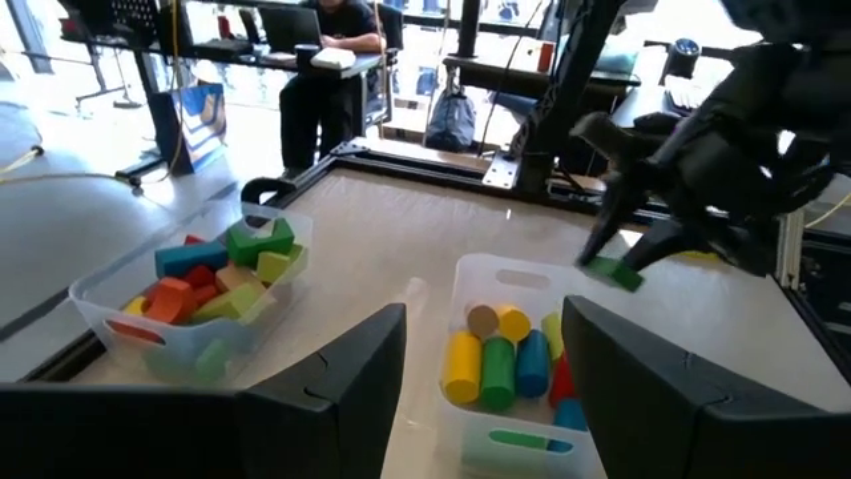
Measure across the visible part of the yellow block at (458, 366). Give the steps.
Actual size ≈ 3.2 cm
Edges: (445, 365), (481, 369)
Size in the image = sqrt((481 - 445)^2 + (369 - 365)^2) = 36 px
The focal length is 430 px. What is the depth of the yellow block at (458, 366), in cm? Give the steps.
Depth = focal length * actual size / size in the image = 430 * 3.2 / 36 = 38.2 cm
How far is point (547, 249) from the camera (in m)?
0.621
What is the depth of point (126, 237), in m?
2.129
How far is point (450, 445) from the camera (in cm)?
33.5
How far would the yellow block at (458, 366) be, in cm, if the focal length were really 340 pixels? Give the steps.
Depth = focal length * actual size / size in the image = 340 * 3.2 / 36 = 30.2 cm
